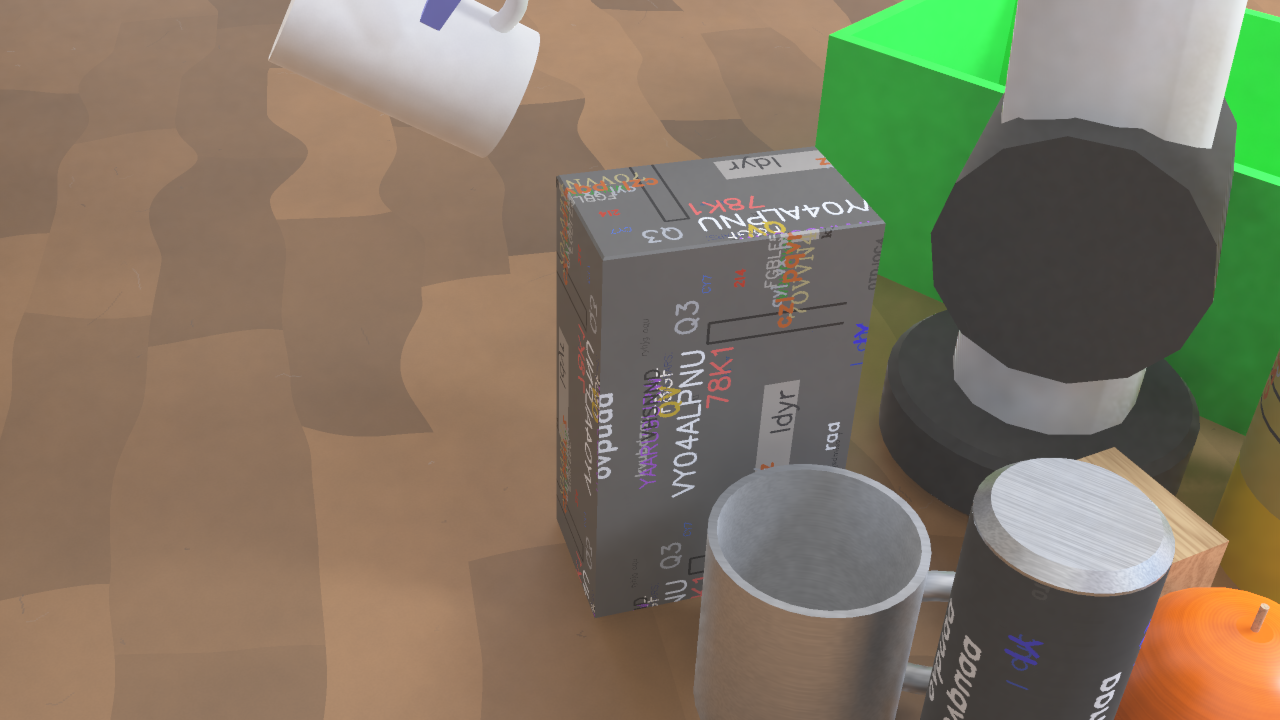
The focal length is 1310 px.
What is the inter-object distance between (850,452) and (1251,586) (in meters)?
0.168

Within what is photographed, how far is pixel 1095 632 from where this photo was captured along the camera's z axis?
341 mm

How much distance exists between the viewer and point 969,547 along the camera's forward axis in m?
0.359

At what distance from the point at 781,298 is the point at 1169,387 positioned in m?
0.231

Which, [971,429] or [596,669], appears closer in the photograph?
[596,669]

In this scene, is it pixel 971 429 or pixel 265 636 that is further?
pixel 971 429

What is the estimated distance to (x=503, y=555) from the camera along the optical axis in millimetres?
521

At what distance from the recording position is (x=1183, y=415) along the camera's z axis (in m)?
0.554

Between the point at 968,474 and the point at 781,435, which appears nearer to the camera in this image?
the point at 781,435

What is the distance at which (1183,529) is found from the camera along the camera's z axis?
1.516 ft

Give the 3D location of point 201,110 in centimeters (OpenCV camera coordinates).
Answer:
(-28.0, -15.9, 83.9)

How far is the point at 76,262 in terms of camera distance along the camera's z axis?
2.252 feet

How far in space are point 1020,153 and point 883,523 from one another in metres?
0.140

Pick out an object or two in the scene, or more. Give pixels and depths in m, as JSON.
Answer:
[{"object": "box", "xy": [699, 351], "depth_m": 0.436}]

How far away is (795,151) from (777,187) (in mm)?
29

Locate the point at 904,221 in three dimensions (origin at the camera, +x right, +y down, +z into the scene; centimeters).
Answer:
(13.7, -7.2, 67.9)

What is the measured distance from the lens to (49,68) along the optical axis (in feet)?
2.899

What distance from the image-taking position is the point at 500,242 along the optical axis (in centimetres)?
71.8
